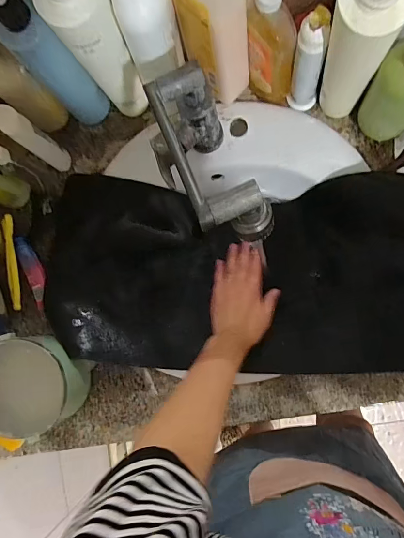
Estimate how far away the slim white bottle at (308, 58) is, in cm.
49.0
